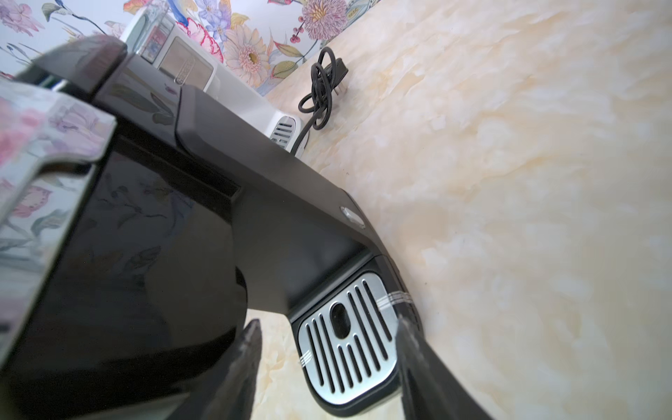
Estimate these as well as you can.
[request] As viewed from the wrist camera, by how much is the slotted drip tray at <349, 348> above or below the gripper's line?
Options: 3.9 in down | 3.9 in up
[reply] 3.9 in down
[request] Tell me how much farther the gripper must advance to line up with the slotted drip tray at <349, 348>.
Options: 1.6 in | 2.3 in
[reply] 2.3 in
[request] Would lining up on the slotted drip tray at <349, 348> mean heading right?
Options: Yes | No
[reply] Yes
